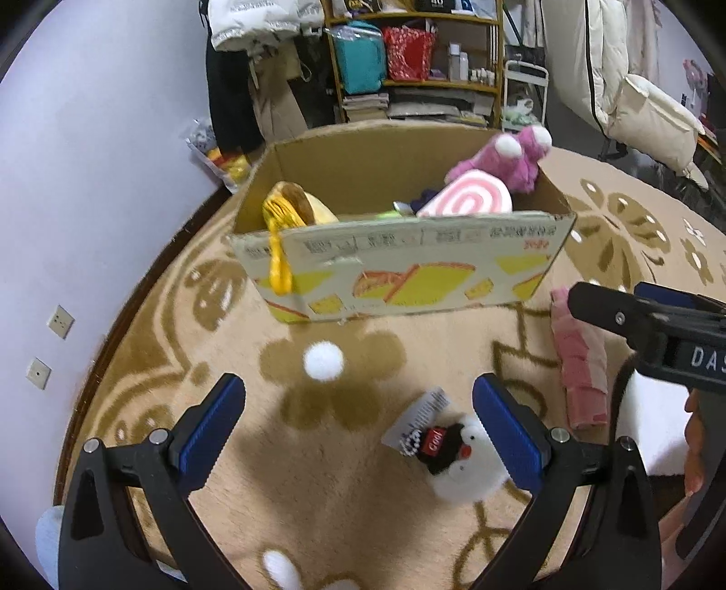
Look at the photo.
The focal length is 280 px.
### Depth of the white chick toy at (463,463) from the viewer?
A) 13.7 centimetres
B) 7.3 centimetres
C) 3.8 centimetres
A

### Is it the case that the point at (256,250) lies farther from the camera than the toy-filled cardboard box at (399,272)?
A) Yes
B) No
B

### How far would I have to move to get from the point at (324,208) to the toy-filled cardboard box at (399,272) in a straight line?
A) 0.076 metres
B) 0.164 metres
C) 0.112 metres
A

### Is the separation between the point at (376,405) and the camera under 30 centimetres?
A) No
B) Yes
B

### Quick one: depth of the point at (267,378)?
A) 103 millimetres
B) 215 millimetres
B

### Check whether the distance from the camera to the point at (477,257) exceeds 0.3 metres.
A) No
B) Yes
A

